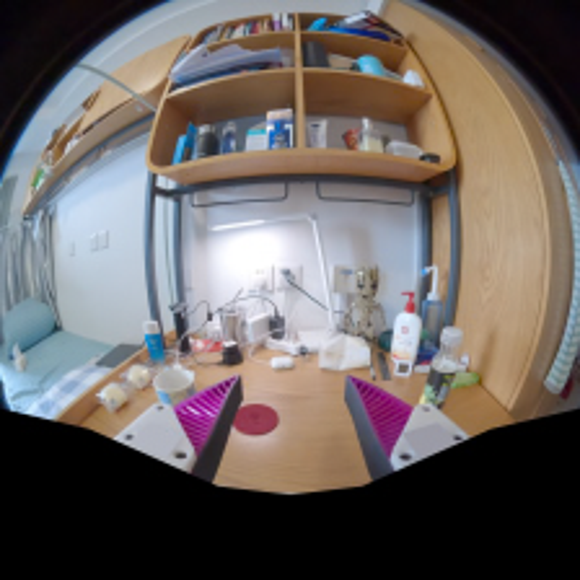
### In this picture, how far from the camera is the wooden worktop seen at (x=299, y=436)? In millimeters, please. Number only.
328

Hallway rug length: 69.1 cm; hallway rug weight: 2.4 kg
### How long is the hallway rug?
The hallway rug is 69.1 cm long.

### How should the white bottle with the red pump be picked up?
Grip it around the body and keep it upright, without pressing the red pump.

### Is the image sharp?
No, it looks soft and low in resolution, so fine details are hard to make out.

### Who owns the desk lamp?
I can't tell who owns the lamp from a photo.

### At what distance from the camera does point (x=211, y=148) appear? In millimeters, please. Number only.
480

